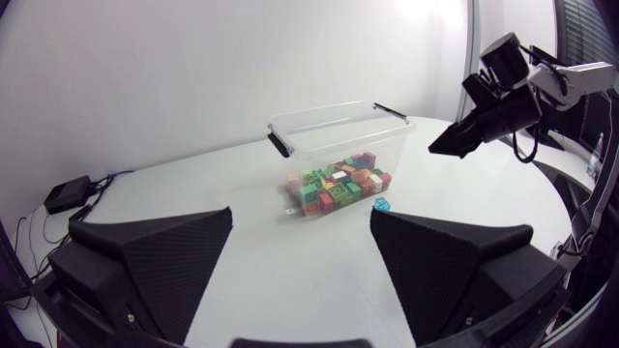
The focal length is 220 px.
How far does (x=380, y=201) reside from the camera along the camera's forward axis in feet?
1.428

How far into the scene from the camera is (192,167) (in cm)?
64.1

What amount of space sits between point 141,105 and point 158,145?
15.3 cm

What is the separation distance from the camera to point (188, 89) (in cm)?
60.8

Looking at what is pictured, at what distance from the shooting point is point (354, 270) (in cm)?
33.1

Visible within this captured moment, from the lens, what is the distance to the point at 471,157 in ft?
2.020

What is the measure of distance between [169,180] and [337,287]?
55.3 cm

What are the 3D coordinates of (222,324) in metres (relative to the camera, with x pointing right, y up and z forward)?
(-0.117, -0.253, 0.246)

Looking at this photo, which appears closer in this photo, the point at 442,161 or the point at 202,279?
the point at 202,279

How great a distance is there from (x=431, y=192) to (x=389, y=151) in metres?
0.191

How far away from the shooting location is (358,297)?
0.937 feet

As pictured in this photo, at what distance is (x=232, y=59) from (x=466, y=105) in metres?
1.065

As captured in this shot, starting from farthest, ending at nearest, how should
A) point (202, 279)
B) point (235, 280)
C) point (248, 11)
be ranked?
1. point (248, 11)
2. point (235, 280)
3. point (202, 279)

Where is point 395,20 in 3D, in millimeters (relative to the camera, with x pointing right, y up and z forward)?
(408, 591, 748)

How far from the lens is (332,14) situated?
2.149 feet

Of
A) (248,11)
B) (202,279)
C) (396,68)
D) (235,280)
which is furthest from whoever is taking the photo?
(396,68)

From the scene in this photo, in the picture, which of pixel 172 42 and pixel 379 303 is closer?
pixel 379 303

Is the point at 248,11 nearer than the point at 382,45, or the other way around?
the point at 248,11

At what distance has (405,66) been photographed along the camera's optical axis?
882 mm

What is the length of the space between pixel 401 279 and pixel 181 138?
2.490ft

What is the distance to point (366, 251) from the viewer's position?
0.363 meters

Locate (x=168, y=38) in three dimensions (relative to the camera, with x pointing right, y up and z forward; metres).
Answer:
(-0.398, 0.362, 0.504)

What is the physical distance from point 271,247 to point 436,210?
0.378 meters
